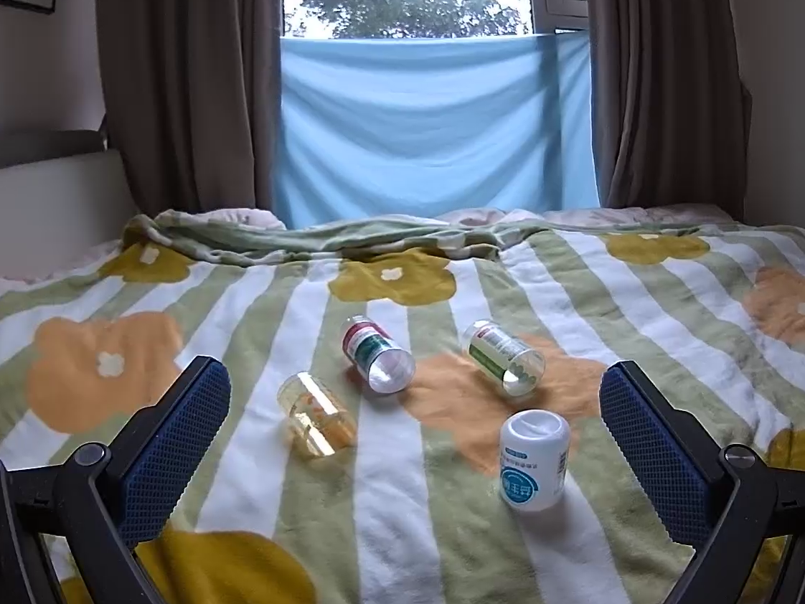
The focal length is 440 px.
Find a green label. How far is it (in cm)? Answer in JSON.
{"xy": [504, 359], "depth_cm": 51.7}
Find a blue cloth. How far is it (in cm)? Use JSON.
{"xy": [432, 119], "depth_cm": 134.9}
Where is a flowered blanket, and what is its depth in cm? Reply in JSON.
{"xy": [417, 571], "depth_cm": 29.4}
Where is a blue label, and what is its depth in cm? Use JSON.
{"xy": [519, 484], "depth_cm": 33.7}
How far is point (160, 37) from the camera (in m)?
1.088
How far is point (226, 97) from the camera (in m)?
1.124
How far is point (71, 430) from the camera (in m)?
0.359
